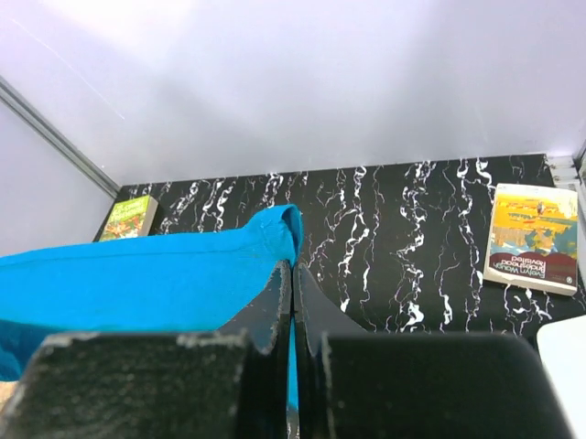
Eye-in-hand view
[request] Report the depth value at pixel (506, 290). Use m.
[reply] Roughly 0.595 m from the viewpoint.
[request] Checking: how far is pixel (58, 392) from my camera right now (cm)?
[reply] Maybe 3.1 cm.
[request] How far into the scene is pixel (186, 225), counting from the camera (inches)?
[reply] 35.7 in or so.
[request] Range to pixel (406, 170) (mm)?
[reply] The depth is 799 mm.
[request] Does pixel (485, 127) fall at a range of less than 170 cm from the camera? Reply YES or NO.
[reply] YES
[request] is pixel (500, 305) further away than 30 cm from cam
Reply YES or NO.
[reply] YES
